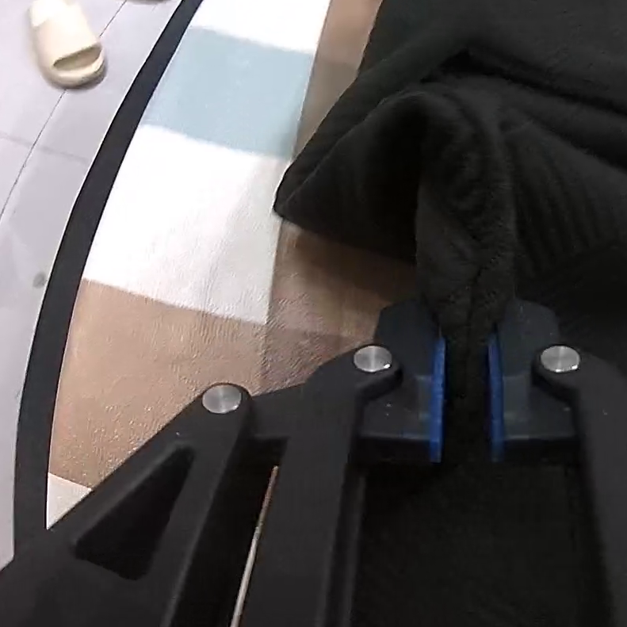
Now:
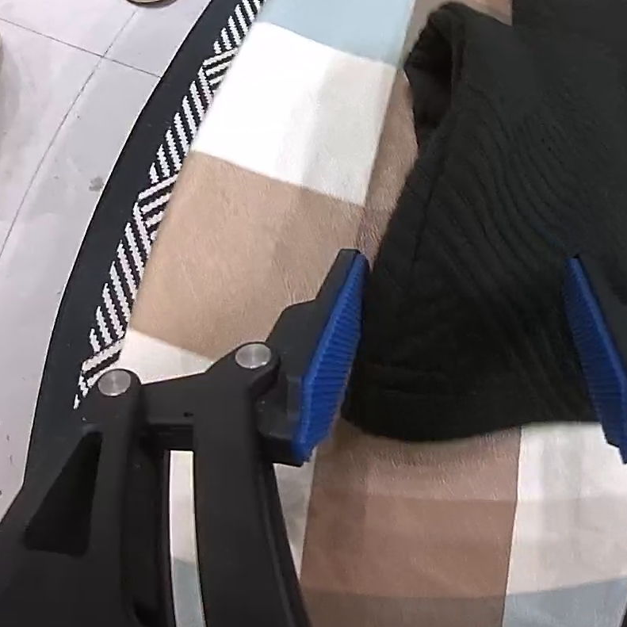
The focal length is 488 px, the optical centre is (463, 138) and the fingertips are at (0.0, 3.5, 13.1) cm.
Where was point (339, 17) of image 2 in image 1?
[227, 109]
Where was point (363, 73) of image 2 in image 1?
[254, 172]
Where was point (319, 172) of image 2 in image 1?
[217, 291]
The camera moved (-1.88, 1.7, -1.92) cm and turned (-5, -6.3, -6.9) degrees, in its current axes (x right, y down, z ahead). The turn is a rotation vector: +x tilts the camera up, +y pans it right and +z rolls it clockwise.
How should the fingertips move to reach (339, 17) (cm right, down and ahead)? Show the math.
Match in image 1: (227, 109)
Lens distortion: too large to triangulate
Estimated depth ≈ 22.2 cm
Right of the camera ≈ -5.9 cm
Down from the camera ≈ -5.7 cm
From the fingertips = (right, down, depth) - fingertips = (-5.9, -5.7, 22.2) - (0.0, 3.5, 13.1) = (-5.9, -9.2, 9.1) cm
Between the fingers? no
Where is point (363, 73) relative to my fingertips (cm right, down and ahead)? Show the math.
Match in image 1: (254, 172)
Lens distortion: too large to triangulate
Estimated depth ≈ 21.0 cm
Right of the camera = (x - centre x) × depth / focal length = (363 - 463) × 21.0 / 488 = -4.3 cm
Down from the camera = (y - centre y) × depth / focal length = (73 - 138) × 21.0 / 488 = -2.8 cm
From the fingertips = (right, down, depth) - fingertips = (-4.3, -2.8, 21.0) - (0.0, 3.5, 13.1) = (-4.3, -6.3, 7.9) cm
Between the fingers? no
